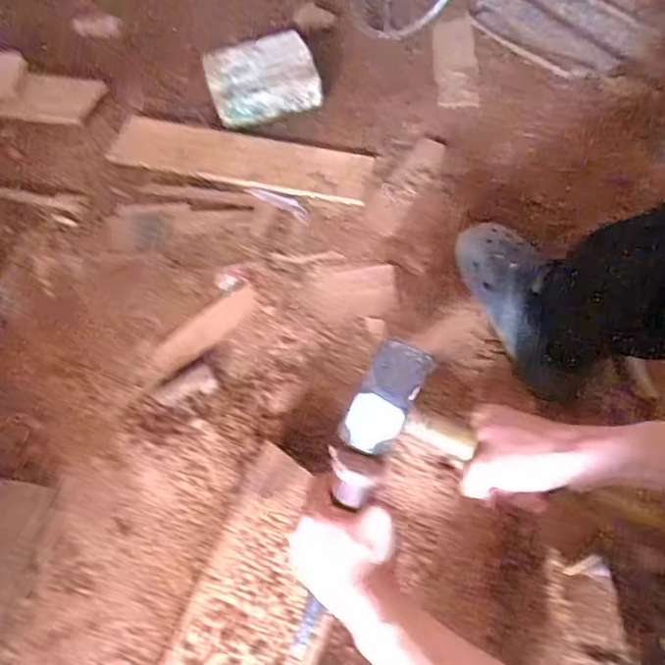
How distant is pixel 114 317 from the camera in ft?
2.46

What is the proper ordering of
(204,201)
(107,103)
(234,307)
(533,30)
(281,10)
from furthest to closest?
1. (281,10)
2. (533,30)
3. (107,103)
4. (204,201)
5. (234,307)

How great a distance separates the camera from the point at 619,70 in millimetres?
1011

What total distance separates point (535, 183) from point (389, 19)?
502 mm

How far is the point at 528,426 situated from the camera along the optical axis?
413 mm

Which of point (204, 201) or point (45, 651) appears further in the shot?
point (204, 201)

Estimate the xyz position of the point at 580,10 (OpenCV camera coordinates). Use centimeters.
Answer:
(49.1, -63.9, 110.6)

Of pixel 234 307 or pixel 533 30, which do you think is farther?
pixel 533 30

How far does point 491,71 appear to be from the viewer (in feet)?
3.32

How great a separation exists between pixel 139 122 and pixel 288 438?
626 mm

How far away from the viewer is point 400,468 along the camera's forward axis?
628 millimetres

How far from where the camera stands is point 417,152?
0.89 meters

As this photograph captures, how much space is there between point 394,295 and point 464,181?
0.25 m

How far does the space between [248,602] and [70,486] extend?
24.6 cm

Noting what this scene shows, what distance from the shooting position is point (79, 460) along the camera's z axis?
0.63 metres

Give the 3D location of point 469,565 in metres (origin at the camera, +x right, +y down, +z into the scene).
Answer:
(0.139, 0.237, 0.568)

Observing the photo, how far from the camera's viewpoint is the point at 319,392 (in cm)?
67.4

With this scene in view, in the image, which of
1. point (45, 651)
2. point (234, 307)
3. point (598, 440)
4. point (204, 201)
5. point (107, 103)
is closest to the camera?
point (598, 440)

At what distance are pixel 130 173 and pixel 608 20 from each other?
952 mm

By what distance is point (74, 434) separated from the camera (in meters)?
0.65

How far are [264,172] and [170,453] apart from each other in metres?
0.46

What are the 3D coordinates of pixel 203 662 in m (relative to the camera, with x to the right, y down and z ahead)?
(-0.113, 0.289, 0.489)

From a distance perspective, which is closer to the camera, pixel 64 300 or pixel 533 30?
pixel 64 300
